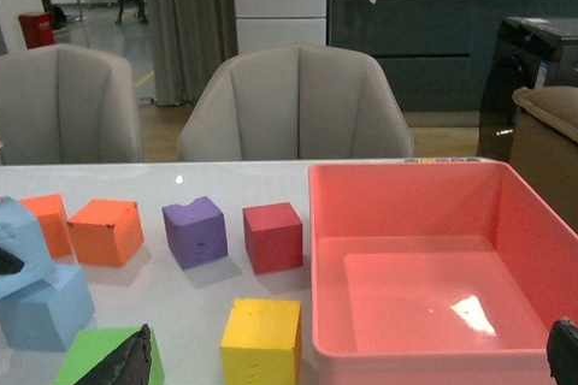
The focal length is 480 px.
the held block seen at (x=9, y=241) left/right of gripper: left
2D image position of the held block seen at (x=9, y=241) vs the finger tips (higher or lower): higher
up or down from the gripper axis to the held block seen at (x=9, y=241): down
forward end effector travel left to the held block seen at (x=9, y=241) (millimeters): 266
